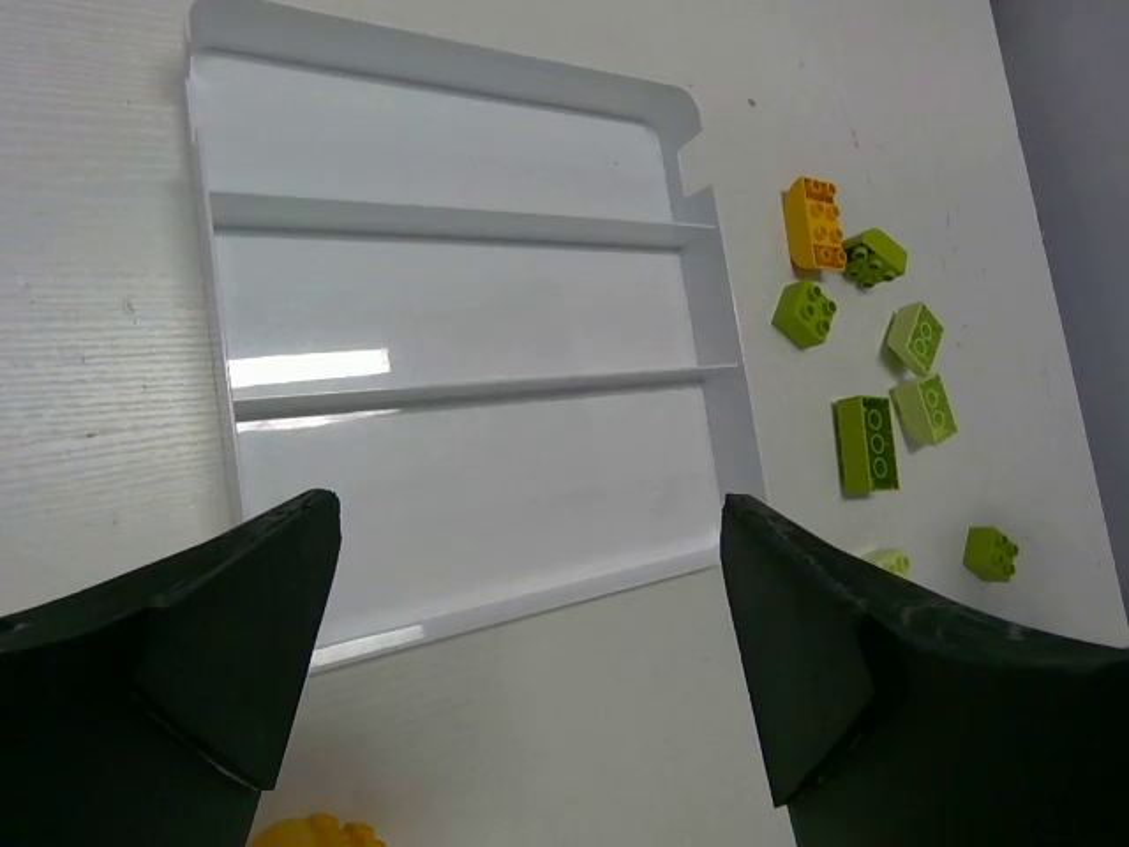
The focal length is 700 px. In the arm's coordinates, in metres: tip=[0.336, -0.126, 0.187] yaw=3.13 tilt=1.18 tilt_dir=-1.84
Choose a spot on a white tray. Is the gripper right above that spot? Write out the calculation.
White tray: pixel (477, 325)
Where the gripper would land: (327, 544)
Offset right in the image: about 0.063 m
Offset up in the image: about 0.109 m
Image right, in the arm's axes = (cos(yaw), sin(yaw)) = (cos(3.13), sin(3.13)) = (-1.000, 0.012)
Image up, in the arm's axes = (-sin(yaw), cos(yaw)) = (-0.012, -1.000)
Move = offset right * image right + offset up * image up = 0.063 * (-1.000, 0.012) + 0.109 * (-0.012, -1.000) = (-0.064, -0.108) m
Target = tip + move = (0.336, -0.126) + (-0.064, -0.108) = (0.272, -0.234) m
Distance to move = sqrt((-0.064)^2 + (-0.108)^2) = 0.126 m
Lined up (within 0.02 m)? 0.126 >= 0.02, so no
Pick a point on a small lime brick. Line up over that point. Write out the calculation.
Small lime brick: pixel (805, 309)
Where the gripper would land: (327, 544)
Offset right in the image: about 0.279 m
Offset up in the image: about 0.155 m
Image right, in the arm's axes = (cos(yaw), sin(yaw)) = (cos(3.13), sin(3.13)) = (-1.000, 0.012)
Image up, in the arm's axes = (-sin(yaw), cos(yaw)) = (-0.012, -1.000)
Move = offset right * image right + offset up * image up = 0.279 * (-1.000, 0.012) + 0.155 * (-0.012, -1.000) = (-0.281, -0.152) m
Target = tip + move = (0.336, -0.126) + (-0.281, -0.152) = (0.055, -0.278) m
Distance to move = sqrt((-0.281)^2 + (-0.152)^2) = 0.319 m
Lined up to begin with (within 0.02 m)? 0.319 >= 0.02, so no
